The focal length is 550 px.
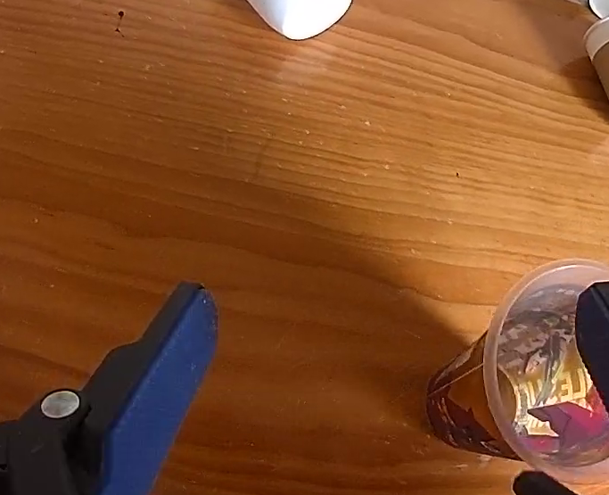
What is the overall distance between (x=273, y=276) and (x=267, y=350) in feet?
0.135

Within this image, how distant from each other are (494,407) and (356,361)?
119 mm

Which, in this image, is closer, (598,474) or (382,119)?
(598,474)

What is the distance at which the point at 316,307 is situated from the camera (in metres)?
0.296

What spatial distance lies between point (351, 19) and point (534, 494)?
13.33 inches

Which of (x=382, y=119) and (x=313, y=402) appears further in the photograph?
(x=382, y=119)

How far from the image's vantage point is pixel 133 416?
3.42 inches

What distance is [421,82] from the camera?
365mm

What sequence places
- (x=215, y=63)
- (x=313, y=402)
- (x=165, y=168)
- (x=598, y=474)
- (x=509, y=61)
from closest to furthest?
(x=598, y=474)
(x=313, y=402)
(x=165, y=168)
(x=215, y=63)
(x=509, y=61)

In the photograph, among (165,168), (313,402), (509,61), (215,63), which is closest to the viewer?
(313,402)

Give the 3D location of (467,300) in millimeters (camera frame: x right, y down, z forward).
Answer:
(94, 32, 310)

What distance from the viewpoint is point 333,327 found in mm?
294

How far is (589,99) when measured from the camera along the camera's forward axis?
388mm

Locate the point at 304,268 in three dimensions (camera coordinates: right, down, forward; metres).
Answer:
(0.000, 0.011, 0.304)

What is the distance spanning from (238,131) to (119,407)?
26.2 cm

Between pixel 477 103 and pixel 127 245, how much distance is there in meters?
0.254

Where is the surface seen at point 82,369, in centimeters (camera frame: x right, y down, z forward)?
(-11.6, 6.6, 26.5)

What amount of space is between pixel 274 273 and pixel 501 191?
15.9 cm

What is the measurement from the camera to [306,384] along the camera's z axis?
0.280m

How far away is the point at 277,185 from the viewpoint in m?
0.320

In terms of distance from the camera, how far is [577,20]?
42.5cm

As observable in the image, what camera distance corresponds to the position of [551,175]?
1.159 ft

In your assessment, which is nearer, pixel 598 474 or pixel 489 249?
pixel 598 474
